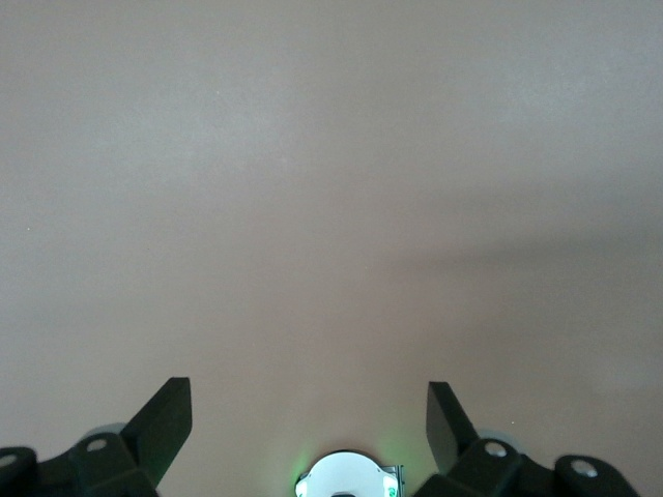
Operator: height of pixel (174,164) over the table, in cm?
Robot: approximately 0 cm
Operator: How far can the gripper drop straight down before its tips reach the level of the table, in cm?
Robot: approximately 48 cm
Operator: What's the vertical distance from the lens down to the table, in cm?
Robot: approximately 62 cm
